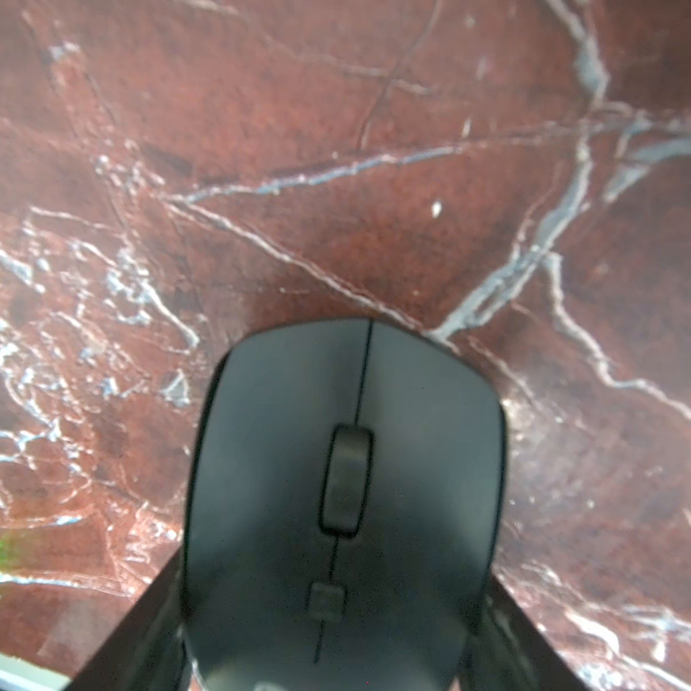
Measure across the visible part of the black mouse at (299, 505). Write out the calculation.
Actual size ≈ 5.5 cm
Edges: (188, 500), (498, 514)
Size in the image = √((498 − 188)² + (514 − 500)²) = 310 px
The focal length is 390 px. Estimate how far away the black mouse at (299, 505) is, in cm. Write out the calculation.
Depth = focal length × actual size ÷ size in the image = 390 × 5.5 ÷ 310 = 6.9 cm
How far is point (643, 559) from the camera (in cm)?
8.8
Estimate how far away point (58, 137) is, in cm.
7.4
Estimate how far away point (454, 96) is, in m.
0.062
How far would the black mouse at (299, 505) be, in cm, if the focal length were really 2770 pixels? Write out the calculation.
Depth = focal length × actual size ÷ size in the image = 2770 × 5.5 ÷ 310 = 49.1 cm
